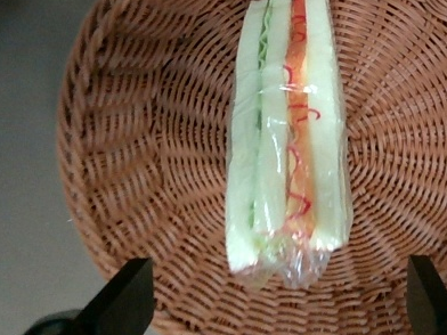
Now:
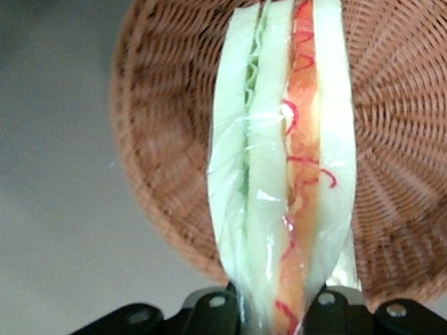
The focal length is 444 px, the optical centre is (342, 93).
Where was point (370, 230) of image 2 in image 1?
[367, 276]
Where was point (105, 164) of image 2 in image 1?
[62, 219]
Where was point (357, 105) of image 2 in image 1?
[346, 138]
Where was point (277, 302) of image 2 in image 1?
moved
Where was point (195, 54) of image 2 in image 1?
[158, 90]
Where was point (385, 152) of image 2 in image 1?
[380, 188]
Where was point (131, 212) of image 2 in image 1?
[95, 271]
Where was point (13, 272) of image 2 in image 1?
out of view
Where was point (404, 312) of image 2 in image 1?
on the gripper
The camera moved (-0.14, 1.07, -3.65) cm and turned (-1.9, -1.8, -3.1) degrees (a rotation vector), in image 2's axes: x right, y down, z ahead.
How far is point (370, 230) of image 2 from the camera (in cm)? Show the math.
Same point in image 1: (367, 276)
Lens distortion: small
Corrected for the turn = (367, 276) rotated by (1.9, 1.8, 3.1) degrees = (371, 261)
Shift in y = 261 − 230 = 31 px
Pixels from centre = 261 − 93 = 168 px
Depth = (focal length × move down − pixels from centre × move ahead) / shift = (444 × 1.07 − 168 × (-3.65)) / 31 = (475.08 − (-613.2)) / 31 = 1088.28 / 31 = 35.1 cm
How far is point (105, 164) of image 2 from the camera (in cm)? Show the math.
Same point in image 1: (62, 219)
Lens distortion: small
Corrected for the turn = (62, 219) rotated by (1.9, 1.8, 3.1) degrees = (77, 187)
Shift in x = 77 − 105 = -28 px
Pixels from centre = 77 − 342 = -265 px
Depth = (focal length × move right − pixels from centre × move ahead) / shift = (444 × (-0.14) − (-265) × (-3.65)) / (-28) = (-62.16 − 967.25) / (-28) = -1029.41 / (-28) = 36.8 cm
